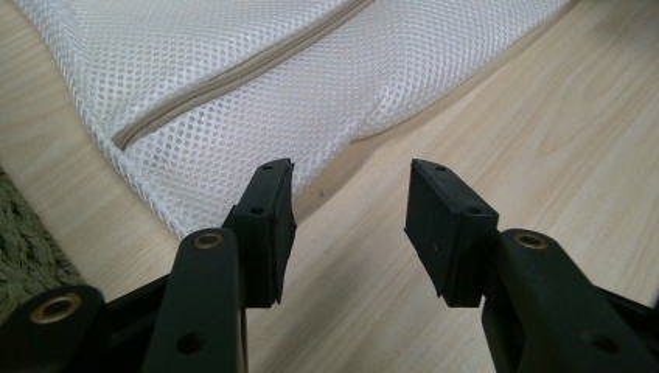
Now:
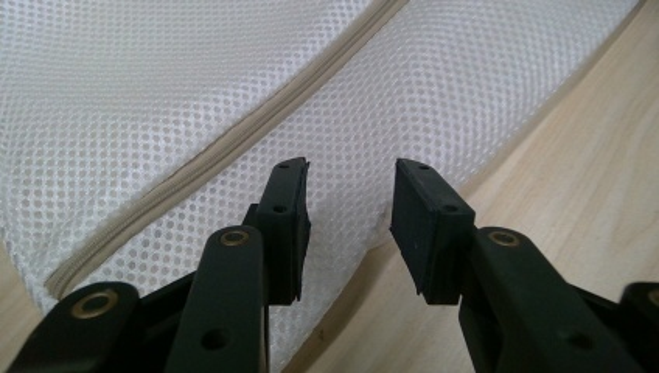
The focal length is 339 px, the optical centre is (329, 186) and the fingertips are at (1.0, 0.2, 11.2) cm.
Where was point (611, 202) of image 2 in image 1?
[541, 126]
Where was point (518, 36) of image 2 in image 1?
[483, 5]
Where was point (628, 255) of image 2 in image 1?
[550, 159]
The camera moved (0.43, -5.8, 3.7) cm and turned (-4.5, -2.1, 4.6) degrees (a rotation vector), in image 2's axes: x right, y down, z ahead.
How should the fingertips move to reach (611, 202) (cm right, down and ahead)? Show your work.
Match in image 1: (541, 126)
Lens distortion: small
Without the rotation = (541, 126) rotated by (4.5, 2.1, -4.6) degrees = (556, 78)
Disparity in y = 78 - 202 = -124 px
Pixels from centre = 78 - 186 = -108 px
Depth = (focal length × move down - pixels from centre × move ahead) / disparity = (339 × (-5.8) - (-108) × 3.7) / (-124) = (-1966.2 - (-399.6)) / (-124) = -1566.6 / (-124) = 12.6 cm
Right of the camera = (x - centre x) × depth / focal length = (611 - 329) × 12.6 / 339 = 10.5 cm
Down from the camera = (y - centre y) × depth / focal length = (202 - 186) × 12.6 / 339 = 0.6 cm
From the fingertips = (right, down, depth) - fingertips = (10.5, 0.6, 12.6) - (1.0, 0.2, 11.2) = (9.5, 0.4, 1.4) cm
Between the fingers? no
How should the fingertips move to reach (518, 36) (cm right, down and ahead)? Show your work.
Match in image 1: (483, 5)
Lens distortion: small
Without the rotation = (483, 5) rotated by (4.5, 2.1, -4.6) degrees = (489, -48)
Disparity in y = -48 - 36 = -84 px
Pixels from centre = -48 - 186 = -234 px
Depth = (focal length × move down - pixels from centre × move ahead) / disparity = (339 × (-5.8) - (-234) × 3.7) / (-84) = (-1966.2 - (-865.8)) / (-84) = -1100.4 / (-84) = 13.1 cm
Right of the camera = (x - centre x) × depth / focal length = (518 - 329) × 13.1 / 339 = 7.3 cm
Down from the camera = (y - centre y) × depth / focal length = (36 - 186) × 13.1 / 339 = -5.8 cm
From the fingertips = (right, down, depth) - fingertips = (7.3, -5.8, 13.1) - (1.0, 0.2, 11.2) = (6.3, -6.0, 1.9) cm
Between the fingers? no
